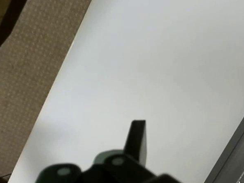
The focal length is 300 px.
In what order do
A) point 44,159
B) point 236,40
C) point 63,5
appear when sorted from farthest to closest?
point 63,5 → point 44,159 → point 236,40

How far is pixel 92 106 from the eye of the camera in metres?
0.487

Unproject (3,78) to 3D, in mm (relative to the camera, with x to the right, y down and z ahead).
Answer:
(-516, -60, 1452)

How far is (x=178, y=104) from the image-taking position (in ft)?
1.471

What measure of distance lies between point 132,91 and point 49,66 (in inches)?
38.30

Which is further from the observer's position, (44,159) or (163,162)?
(44,159)

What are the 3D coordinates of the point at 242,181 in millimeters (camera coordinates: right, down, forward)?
(152, 114, 360)

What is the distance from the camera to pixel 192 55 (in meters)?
0.425

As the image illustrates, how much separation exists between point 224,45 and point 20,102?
1.213 metres

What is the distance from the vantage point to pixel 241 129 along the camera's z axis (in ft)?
1.339

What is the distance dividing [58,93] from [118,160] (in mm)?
393

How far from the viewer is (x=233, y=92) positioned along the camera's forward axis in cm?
42.2

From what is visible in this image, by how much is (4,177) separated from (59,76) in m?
1.277

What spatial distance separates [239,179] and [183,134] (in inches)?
4.57

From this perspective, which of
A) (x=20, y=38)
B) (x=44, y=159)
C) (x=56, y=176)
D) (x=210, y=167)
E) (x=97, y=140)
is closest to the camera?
(x=56, y=176)

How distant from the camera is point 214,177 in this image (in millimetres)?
431

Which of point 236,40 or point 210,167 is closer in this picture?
point 236,40

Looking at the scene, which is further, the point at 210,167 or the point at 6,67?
the point at 6,67

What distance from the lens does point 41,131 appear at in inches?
20.56

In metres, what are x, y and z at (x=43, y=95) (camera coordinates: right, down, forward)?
(-0.341, 0.017, 1.415)

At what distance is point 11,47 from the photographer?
1.405 meters

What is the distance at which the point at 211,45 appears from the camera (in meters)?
0.415

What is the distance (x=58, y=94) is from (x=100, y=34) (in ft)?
0.392
